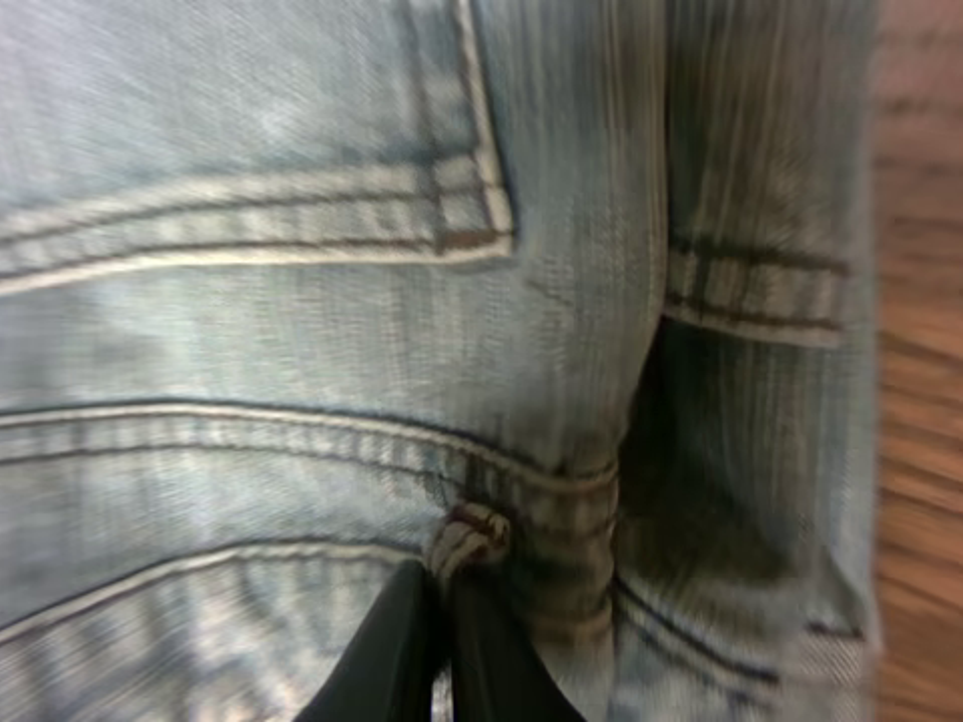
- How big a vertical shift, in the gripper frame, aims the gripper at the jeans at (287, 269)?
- 0.033 m up.
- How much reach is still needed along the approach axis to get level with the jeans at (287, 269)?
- Still 0.054 m.
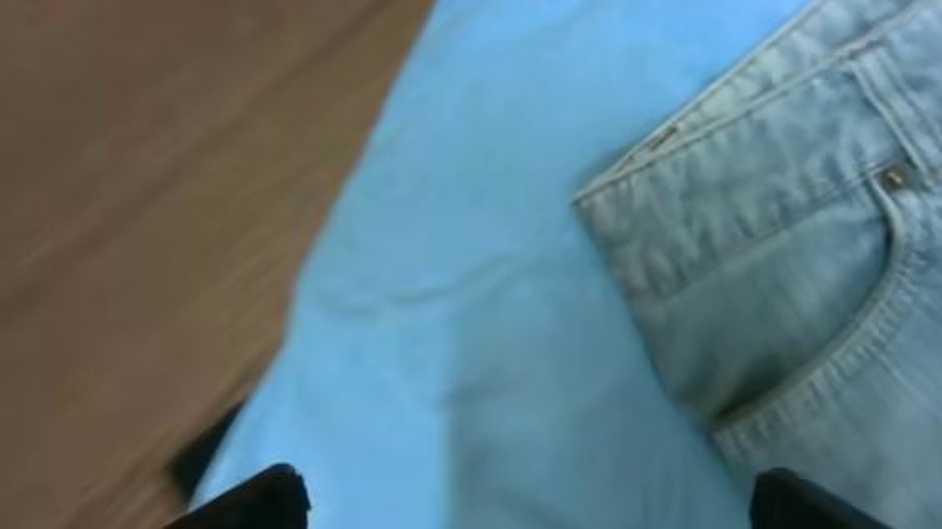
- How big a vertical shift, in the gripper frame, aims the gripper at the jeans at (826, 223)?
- 0.015 m up.
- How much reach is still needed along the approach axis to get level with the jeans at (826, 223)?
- Still 0.116 m.
